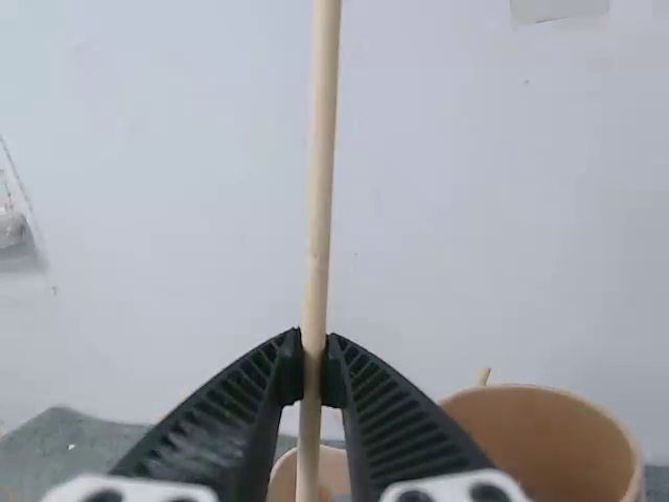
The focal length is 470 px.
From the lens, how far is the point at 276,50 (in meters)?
0.374

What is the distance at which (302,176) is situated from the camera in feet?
1.341

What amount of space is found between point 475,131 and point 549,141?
0.169 feet

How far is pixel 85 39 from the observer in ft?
1.412

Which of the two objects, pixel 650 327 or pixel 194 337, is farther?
pixel 194 337

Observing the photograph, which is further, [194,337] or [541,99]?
[194,337]

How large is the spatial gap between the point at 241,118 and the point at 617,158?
0.292 m

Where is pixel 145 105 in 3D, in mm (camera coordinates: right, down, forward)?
(-183, -135, 436)

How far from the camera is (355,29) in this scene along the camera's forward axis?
34.9 cm

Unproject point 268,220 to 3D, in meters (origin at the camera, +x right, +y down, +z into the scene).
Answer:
(-0.071, -0.029, 0.437)

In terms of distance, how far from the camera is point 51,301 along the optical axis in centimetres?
58.1

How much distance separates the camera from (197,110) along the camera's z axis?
420 mm

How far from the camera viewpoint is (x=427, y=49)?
0.337m

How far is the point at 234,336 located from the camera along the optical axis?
1.646ft

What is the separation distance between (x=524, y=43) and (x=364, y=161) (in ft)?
0.460

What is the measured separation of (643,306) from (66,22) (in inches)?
21.37

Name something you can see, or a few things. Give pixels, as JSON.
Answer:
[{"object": "chopstick", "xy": [320, 158]}, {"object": "brown paper cup", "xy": [554, 440]}]
